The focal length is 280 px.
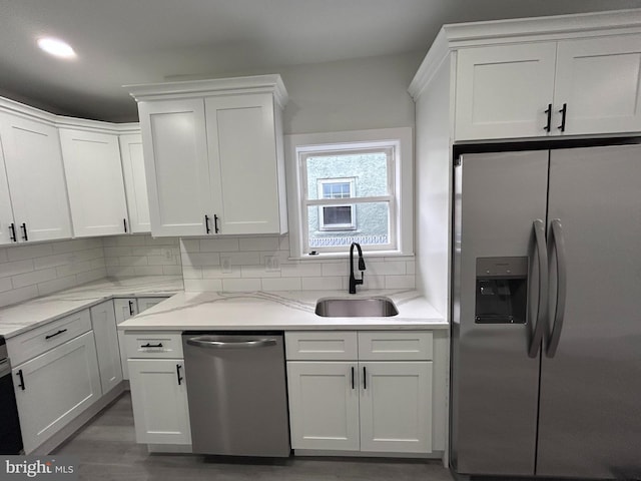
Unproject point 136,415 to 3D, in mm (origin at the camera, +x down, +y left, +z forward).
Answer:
(1105, 1162, 1739)

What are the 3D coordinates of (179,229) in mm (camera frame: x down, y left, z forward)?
(-75, 999, 1953)

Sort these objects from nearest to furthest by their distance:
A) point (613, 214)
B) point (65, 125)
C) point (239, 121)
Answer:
1. point (613, 214)
2. point (239, 121)
3. point (65, 125)

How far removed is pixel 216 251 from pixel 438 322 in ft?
5.70

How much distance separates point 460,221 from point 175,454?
2.29m

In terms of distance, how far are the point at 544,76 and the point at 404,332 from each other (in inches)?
58.3

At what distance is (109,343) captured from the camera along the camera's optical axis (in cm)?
229

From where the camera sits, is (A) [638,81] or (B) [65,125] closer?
(A) [638,81]

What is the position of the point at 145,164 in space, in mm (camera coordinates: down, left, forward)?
(-525, 1212, 1908)

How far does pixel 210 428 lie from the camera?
5.49 feet

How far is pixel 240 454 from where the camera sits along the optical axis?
5.47ft

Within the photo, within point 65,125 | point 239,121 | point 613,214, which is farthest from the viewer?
point 65,125

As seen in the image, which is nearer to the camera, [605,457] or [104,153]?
[605,457]

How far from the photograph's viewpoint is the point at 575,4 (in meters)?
1.52

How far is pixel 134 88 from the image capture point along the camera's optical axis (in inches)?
71.2

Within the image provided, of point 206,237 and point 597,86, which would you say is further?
point 206,237

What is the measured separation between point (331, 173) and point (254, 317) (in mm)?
1268

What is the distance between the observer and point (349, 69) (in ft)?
6.68

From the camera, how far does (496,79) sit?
1.37 metres

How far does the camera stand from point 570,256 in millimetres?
1325

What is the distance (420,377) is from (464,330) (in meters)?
0.40

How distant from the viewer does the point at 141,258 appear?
2.87 metres

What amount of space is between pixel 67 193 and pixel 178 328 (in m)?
1.66
